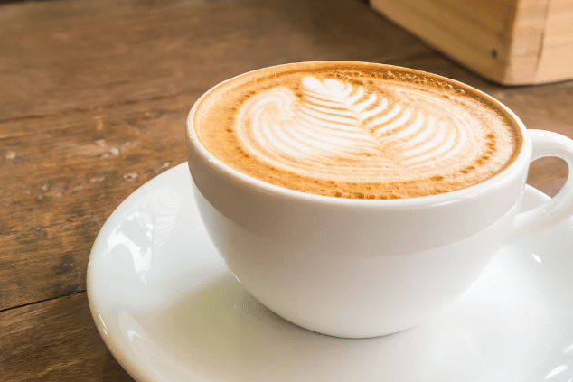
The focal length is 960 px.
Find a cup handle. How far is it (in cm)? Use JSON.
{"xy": [566, 193], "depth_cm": 30.3}
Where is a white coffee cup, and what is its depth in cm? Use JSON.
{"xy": [374, 239], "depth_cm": 26.5}
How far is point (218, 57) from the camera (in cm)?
53.0
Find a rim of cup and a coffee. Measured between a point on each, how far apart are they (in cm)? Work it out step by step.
Rim of cup: pixel (356, 201), depth ≈ 26.2 cm
Coffee: pixel (358, 130), depth ≈ 30.5 cm
Gap across the image ≈ 2.0 cm
Depth gap = 30.5 - 26.2 = 4.3 cm
Distance = √(gap across the image² + depth gap²) = √(2.0² + 4.3²) = 4.7 cm
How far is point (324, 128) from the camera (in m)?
0.306
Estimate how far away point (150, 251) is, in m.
0.318
